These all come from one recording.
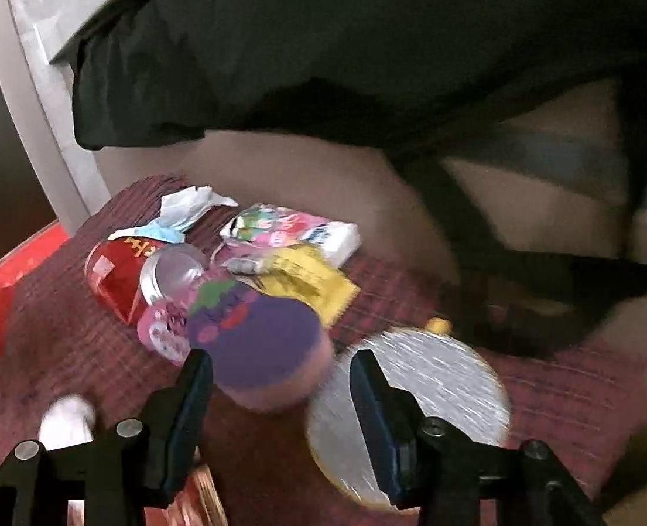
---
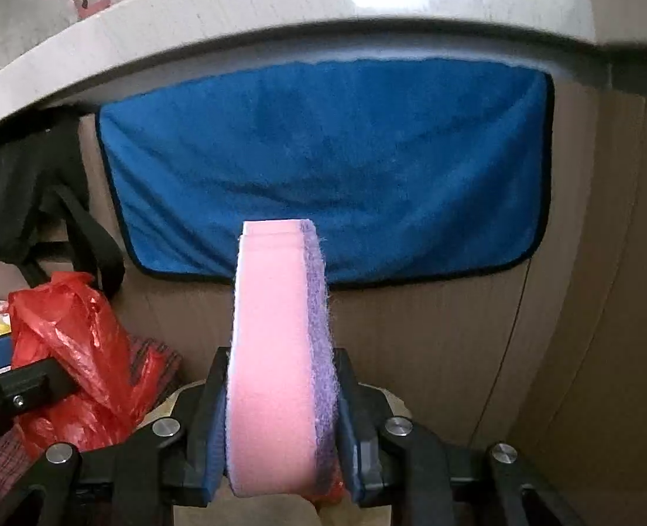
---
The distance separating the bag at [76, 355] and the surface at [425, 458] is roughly 13 centimeters.
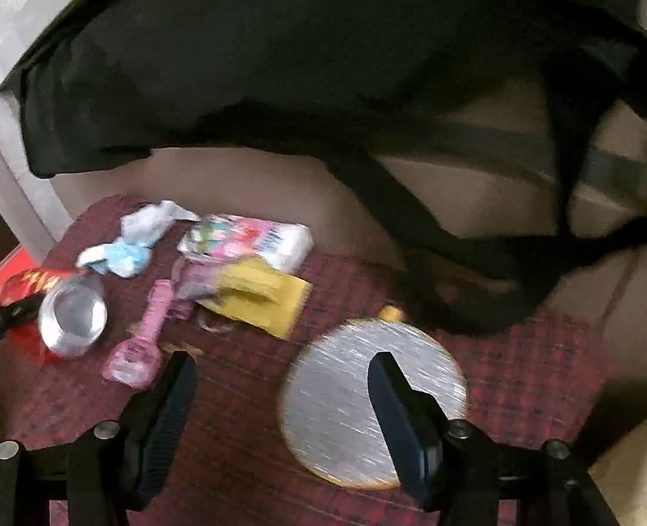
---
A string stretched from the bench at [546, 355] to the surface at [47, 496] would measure 26 centimeters.
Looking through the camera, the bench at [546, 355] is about 20 centimeters away.
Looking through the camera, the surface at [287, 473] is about 18 centimeters away.
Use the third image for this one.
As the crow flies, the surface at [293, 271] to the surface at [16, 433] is 30 centimeters.
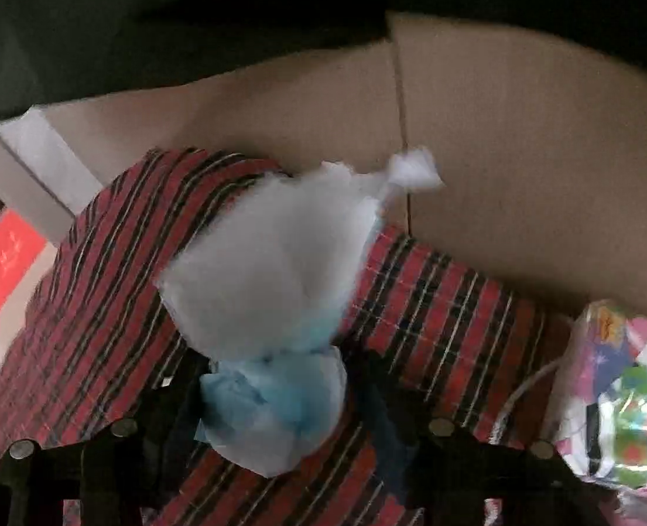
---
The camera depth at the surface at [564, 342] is 11 centimeters.
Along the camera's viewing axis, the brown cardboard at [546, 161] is 8 centimeters out.
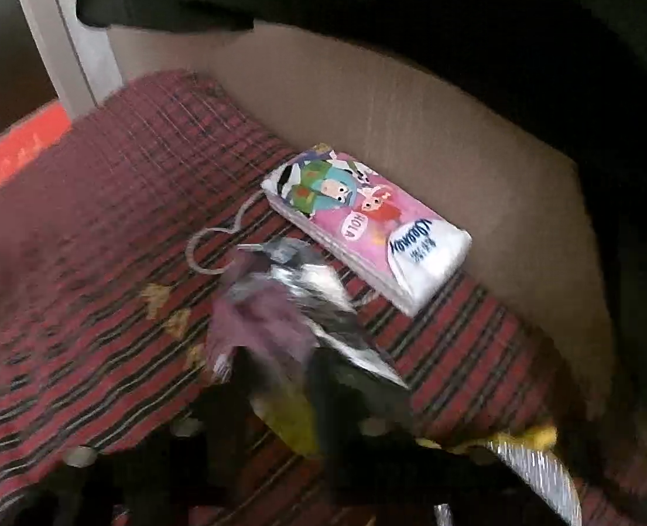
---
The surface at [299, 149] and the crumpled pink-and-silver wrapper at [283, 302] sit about 16 centimeters from each other.
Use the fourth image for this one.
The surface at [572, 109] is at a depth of 6 centimeters.
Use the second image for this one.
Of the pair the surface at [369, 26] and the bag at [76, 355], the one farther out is the surface at [369, 26].
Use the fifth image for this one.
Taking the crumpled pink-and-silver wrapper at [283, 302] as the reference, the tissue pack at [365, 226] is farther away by 4 centimeters.
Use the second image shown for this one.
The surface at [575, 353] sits 25 centimeters from the camera.
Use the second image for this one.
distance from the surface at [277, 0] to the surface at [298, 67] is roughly 5 centimeters
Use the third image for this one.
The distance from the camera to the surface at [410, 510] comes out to 15 centimeters.
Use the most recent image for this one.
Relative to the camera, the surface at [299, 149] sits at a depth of 26 centimeters.
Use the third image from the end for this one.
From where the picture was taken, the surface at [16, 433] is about 21 centimeters away.
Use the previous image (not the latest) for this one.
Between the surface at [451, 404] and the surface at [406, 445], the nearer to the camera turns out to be the surface at [406, 445].
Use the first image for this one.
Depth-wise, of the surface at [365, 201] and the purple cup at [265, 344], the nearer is the purple cup at [265, 344].
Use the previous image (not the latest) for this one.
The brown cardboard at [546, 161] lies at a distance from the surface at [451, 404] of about 8 centimeters.
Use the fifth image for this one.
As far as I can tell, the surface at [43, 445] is 13 centimeters from the camera.
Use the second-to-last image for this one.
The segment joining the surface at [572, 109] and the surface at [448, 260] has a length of 8 centimeters.
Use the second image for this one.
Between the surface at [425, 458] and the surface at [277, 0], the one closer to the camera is the surface at [425, 458].
